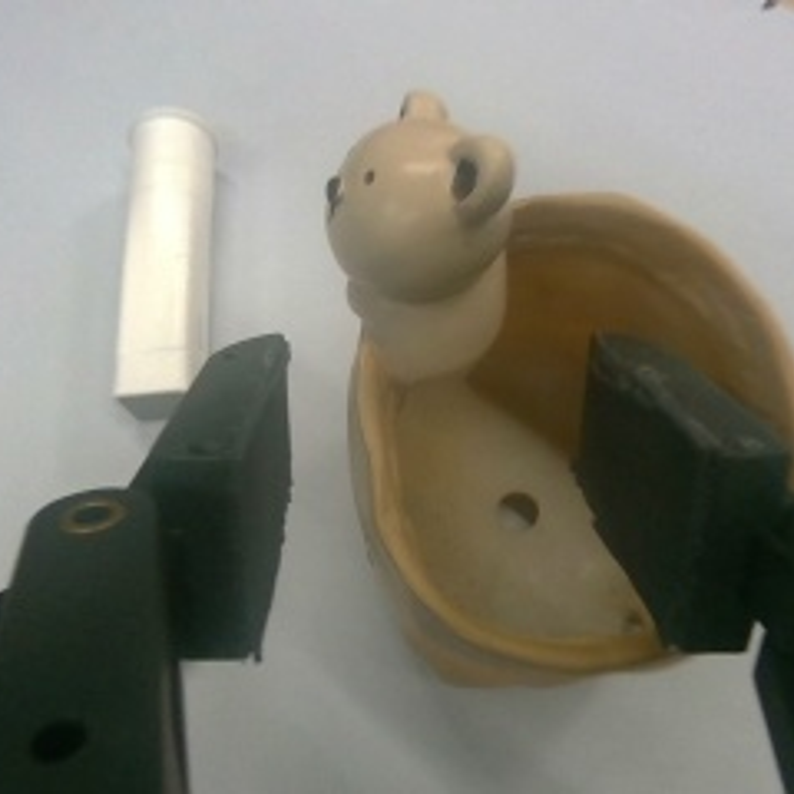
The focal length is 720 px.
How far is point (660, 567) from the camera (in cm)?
8.4
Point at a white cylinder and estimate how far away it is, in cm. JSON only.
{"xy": [167, 309], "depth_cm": 18.3}
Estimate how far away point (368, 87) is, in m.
0.24
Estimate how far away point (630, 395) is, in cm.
9.1
